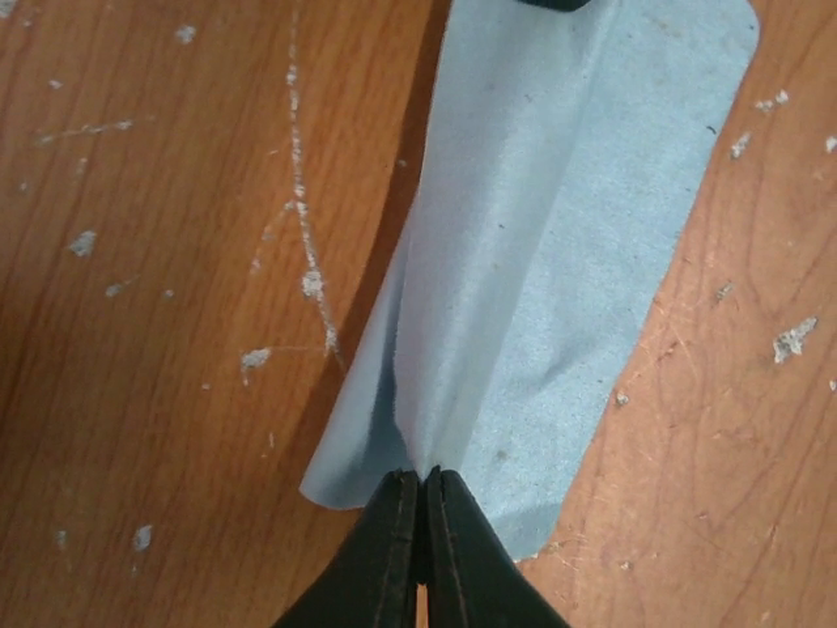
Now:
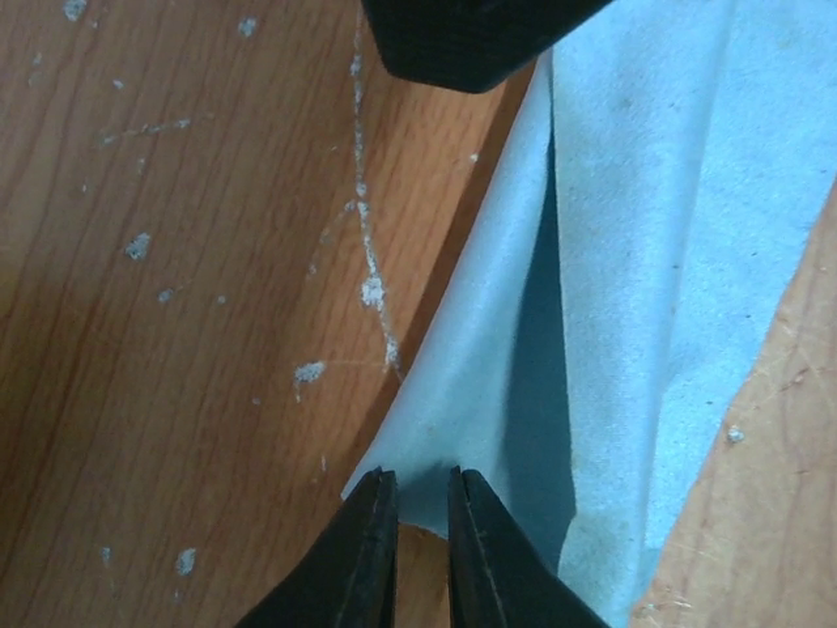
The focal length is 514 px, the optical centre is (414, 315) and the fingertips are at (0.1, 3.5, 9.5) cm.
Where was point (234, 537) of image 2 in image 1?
[189, 511]
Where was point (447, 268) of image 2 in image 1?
[381, 263]
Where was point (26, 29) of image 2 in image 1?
out of view
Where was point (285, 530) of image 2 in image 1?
[237, 503]
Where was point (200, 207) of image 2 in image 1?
[145, 205]
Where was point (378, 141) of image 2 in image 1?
[314, 146]
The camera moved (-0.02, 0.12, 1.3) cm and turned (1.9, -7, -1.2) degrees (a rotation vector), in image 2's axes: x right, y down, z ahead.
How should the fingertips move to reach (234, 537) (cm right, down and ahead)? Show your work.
In image 1: (189, 511)
Lens distortion: small
With the camera's turn undone = (189, 511) rotated by (-1.9, 7, 1.2) degrees = (254, 518)
Disparity in x = 254 - 234 = 20 px
Pixels from centre = 254 - 414 = -160 px
Depth = (focal length × move right - pixels from centre × move ahead) / disparity = (514 × (-0.02) - (-160) × 1.3) / 20 = (-10.28 - (-208)) / 20 = 197.72 / 20 = 9.9 cm
Right of the camera = (x - centre x) × depth / focal length = (234 - 414) × 9.9 / 514 = -3.5 cm
Down from the camera = (y - centre y) × depth / focal length = (537 - 315) × 9.9 / 514 = 4.3 cm
From the fingertips = (right, down, depth) - fingertips = (-3.5, 4.3, 9.9) - (0.1, 3.5, 9.5) = (-3.6, 0.8, 0.4) cm
Between the fingers? maybe
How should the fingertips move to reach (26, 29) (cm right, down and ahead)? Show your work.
In image 1: out of view, so can't triangulate
Estimated depth ≈ 11.3 cm
Right of the camera = (x - centre x) × depth / focal length = (26 - 414) × 11.3 / 514 = -8.5 cm
Down from the camera = (y - centre y) × depth / focal length = (29 - 315) × 11.3 / 514 = -6.3 cm
From the fingertips = (right, down, depth) - fingertips = (-8.5, -6.3, 11.3) - (0.1, 3.5, 9.5) = (-8.6, -9.8, 1.8) cm
Between the fingers? no
